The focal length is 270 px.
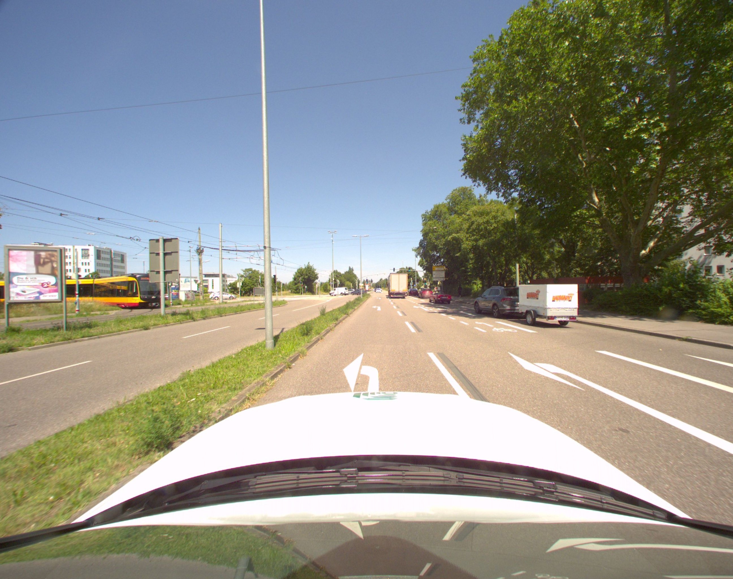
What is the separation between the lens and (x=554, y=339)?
26.6 ft

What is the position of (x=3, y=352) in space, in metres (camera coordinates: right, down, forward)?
(-10.41, 1.80, 7.75)

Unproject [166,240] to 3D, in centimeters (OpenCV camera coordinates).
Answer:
(-1144, -260, 1526)

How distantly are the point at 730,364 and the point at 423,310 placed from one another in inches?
560

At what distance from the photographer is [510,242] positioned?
2661 centimetres

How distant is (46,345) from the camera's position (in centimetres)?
857

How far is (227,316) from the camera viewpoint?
18.0m

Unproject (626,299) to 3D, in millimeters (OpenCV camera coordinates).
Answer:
(12620, 570, 13588)

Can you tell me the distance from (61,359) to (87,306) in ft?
74.4

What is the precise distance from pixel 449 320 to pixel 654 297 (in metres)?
9.26

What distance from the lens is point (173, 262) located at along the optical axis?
49.6ft

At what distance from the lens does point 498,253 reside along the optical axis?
3062 cm

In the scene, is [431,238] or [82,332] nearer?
[82,332]

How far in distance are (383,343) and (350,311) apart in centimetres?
971

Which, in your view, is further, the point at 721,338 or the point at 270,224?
the point at 721,338

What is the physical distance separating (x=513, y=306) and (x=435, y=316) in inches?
153

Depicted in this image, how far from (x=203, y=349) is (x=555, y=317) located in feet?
38.6

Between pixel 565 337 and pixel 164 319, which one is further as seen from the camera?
pixel 164 319

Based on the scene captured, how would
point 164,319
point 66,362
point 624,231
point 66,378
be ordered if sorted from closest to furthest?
point 66,378, point 66,362, point 164,319, point 624,231

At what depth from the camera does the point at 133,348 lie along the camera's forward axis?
7891 millimetres

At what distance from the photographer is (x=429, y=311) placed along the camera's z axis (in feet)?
60.6

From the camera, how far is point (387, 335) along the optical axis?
8.82 m

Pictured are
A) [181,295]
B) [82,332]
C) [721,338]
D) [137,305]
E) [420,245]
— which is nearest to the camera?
[721,338]
